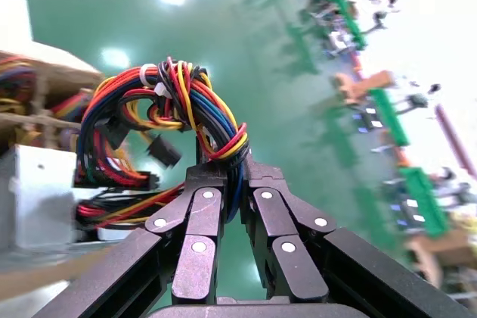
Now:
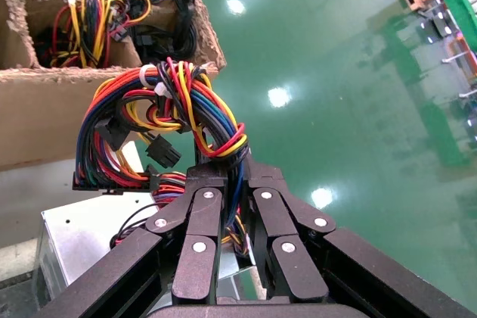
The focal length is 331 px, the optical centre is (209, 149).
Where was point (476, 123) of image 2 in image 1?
[398, 208]
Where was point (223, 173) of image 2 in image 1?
on the gripper
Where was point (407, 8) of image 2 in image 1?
[342, 101]
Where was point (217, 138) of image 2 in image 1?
on the gripper
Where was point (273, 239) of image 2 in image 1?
on the gripper
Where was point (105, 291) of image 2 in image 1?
on the gripper
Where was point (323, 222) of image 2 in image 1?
on the gripper
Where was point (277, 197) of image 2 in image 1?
on the gripper
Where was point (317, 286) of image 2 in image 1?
on the gripper
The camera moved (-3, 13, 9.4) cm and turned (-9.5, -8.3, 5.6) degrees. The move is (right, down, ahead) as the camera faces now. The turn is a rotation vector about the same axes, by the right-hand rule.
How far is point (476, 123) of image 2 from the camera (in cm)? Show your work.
Same point in image 1: (398, 208)
Lens distortion: small
Without the rotation = (398, 208) rotated by (9.5, 8.3, -5.6) degrees = (468, 133)
Shift in y = 133 - 123 = 10 px
Pixels from centre = 133 - 149 = -16 px
Depth = (focal length * move down - pixels from centre * move ahead) / shift = (331 * 13 - (-16) * 9.4) / 10 = (4303 - (-150.4)) / 10 = 4453.4 / 10 = 445.3 cm
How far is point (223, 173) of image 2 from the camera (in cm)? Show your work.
Same point in image 1: it moves with the camera, so can't triangulate
Depth: about 13.5 cm
